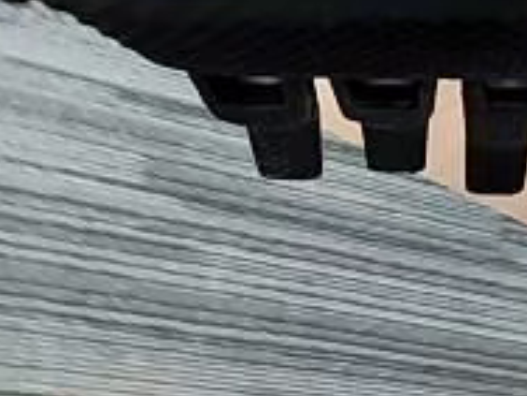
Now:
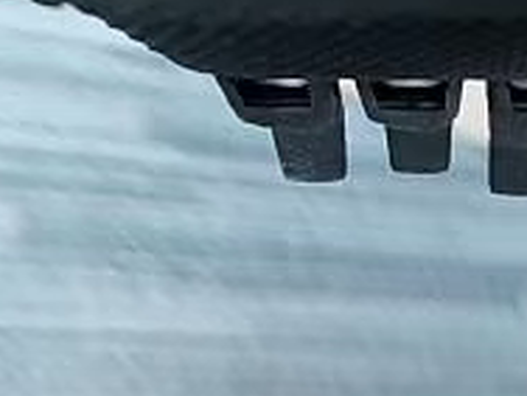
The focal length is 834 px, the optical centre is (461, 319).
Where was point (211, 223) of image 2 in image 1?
[203, 281]
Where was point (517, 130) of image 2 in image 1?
on the gripper
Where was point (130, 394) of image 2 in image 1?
out of view
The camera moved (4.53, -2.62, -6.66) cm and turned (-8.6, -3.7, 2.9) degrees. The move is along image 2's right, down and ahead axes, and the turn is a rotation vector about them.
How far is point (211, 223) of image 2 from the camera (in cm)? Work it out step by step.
Match in image 1: (203, 281)
Lens distortion: small
Without the rotation = (203, 281) rotated by (8.6, 3.7, -2.9) degrees = (252, 167)
Parallax in y = 167 - 223 = -56 px
Pixels from centre = 167 - 319 = -152 px
Depth = (focal length * move down - pixels from centre * move ahead) / parallax = (834 * (-2.62) - (-152) * (-6.66)) / (-56) = (-2185.08 - 1012.32) / (-56) = -3197.4 / (-56) = 57.1 cm
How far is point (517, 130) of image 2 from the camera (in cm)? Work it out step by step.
Match in image 1: it moves with the camera, so can't triangulate
Depth by eye: about 11.0 cm
